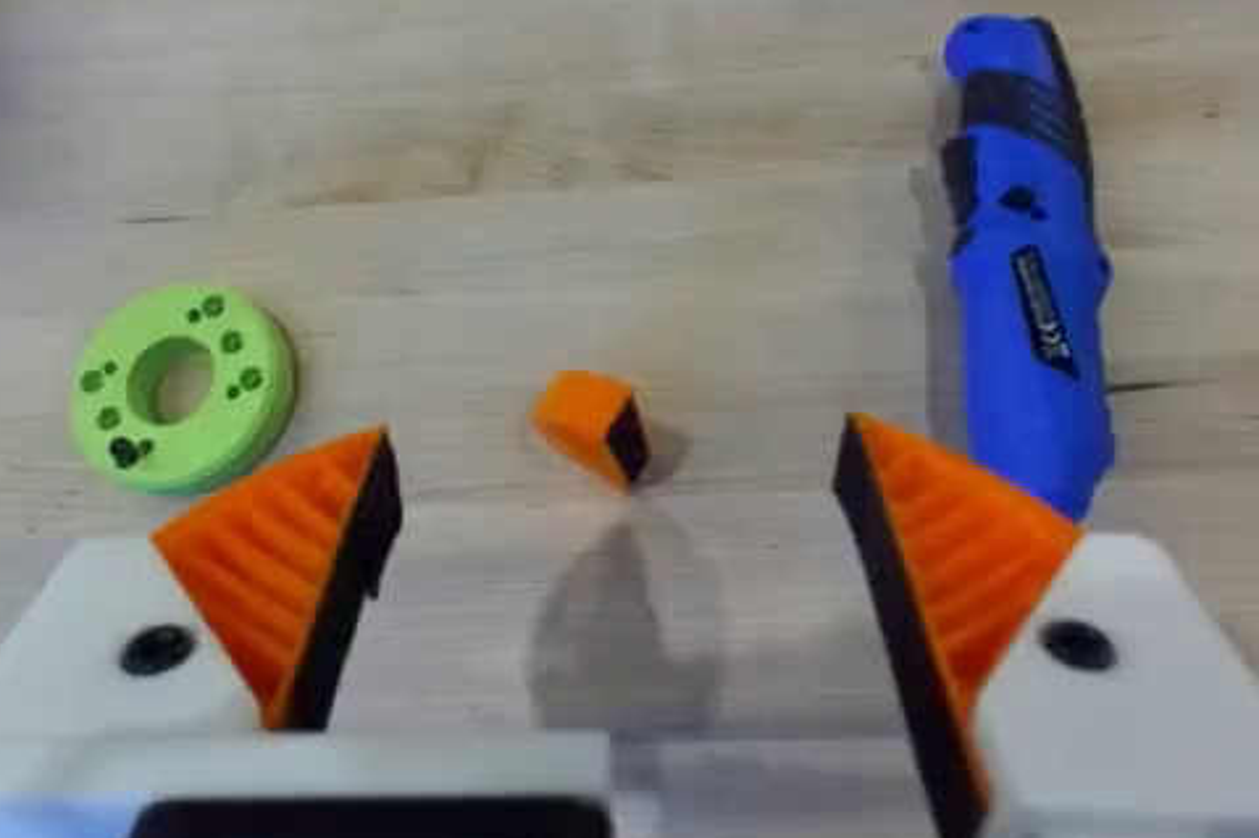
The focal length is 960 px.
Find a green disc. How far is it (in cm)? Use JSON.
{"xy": [177, 324], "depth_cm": 40.1}
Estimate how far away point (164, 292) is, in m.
0.407
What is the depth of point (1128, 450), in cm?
36.5
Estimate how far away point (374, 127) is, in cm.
44.4
